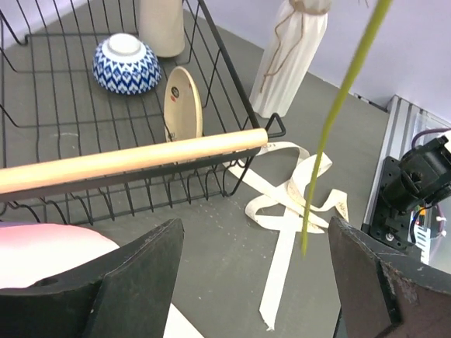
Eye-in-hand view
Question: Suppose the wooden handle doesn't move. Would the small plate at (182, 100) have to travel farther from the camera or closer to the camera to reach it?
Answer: Closer

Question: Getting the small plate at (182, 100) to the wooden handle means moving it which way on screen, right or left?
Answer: Left

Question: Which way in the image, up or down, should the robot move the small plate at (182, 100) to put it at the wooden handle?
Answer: Down

